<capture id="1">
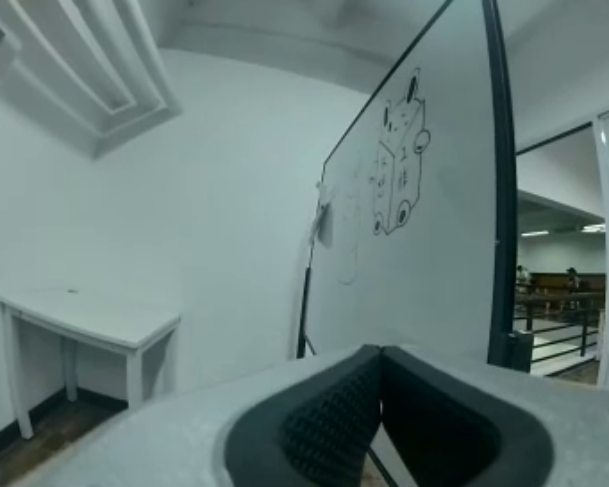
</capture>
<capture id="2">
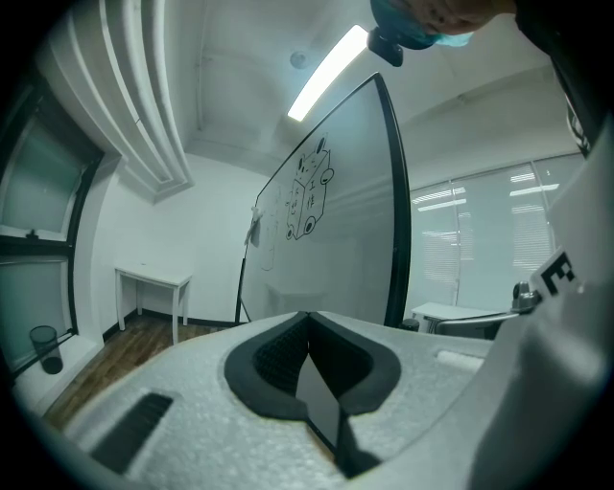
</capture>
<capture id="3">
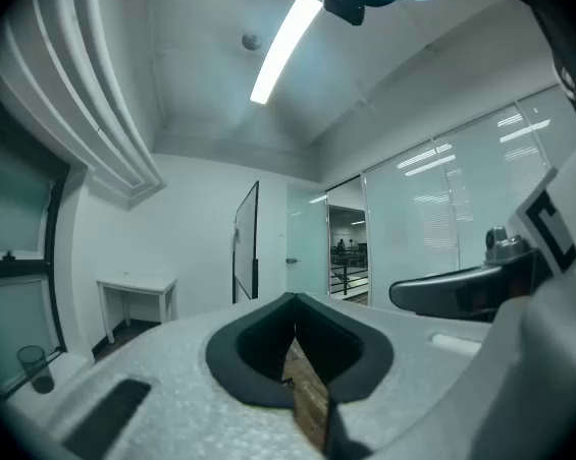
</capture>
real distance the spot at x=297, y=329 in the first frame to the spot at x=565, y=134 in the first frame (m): 2.6
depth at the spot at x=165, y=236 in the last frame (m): 1.9
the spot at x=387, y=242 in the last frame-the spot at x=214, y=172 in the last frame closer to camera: spot at x=387, y=242 in the last frame
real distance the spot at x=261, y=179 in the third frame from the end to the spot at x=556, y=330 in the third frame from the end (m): 4.1
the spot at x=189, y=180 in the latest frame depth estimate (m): 2.1
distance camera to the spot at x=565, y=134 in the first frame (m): 1.4
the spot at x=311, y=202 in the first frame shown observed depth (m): 1.8
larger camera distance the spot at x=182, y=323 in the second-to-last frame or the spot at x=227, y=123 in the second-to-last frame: spot at x=227, y=123 in the second-to-last frame
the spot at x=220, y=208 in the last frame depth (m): 2.2
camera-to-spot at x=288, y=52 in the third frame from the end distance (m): 2.0
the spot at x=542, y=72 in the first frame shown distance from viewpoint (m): 1.6
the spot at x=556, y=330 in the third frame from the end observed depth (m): 2.6
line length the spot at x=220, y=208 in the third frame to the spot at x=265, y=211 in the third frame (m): 0.7
